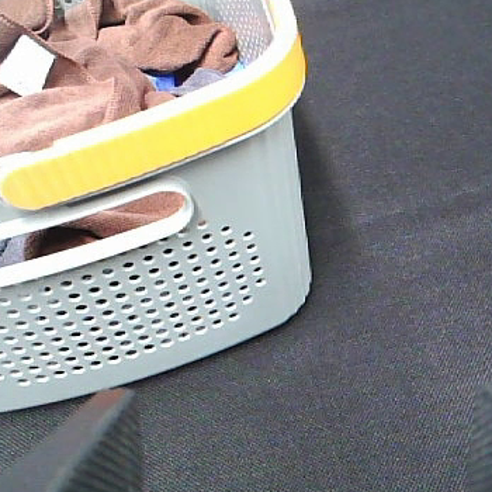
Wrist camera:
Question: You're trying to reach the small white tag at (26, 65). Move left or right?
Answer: left

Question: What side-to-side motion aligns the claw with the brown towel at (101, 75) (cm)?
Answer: 13.3cm to the left

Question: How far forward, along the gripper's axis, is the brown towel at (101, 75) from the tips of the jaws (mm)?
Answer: approximately 396mm

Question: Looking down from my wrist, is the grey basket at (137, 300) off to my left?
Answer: yep

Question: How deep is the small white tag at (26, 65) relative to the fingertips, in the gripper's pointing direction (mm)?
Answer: approximately 355mm

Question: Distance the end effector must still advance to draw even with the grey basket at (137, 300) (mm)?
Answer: approximately 229mm

